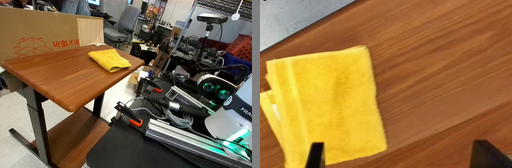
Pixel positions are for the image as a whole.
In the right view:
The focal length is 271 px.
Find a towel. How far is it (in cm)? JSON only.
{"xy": [333, 105], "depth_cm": 41.0}
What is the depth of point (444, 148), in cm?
48.9
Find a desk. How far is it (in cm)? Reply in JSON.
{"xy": [448, 68], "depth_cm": 42.4}
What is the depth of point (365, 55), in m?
0.386
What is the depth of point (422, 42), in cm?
40.5
